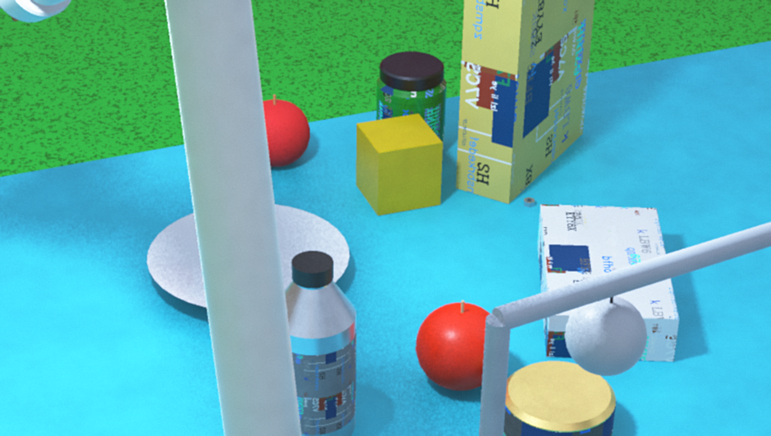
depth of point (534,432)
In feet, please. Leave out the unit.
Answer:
3.9
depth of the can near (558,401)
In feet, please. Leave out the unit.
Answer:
3.9
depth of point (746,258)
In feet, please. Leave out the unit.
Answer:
4.7
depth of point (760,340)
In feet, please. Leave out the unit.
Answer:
4.4
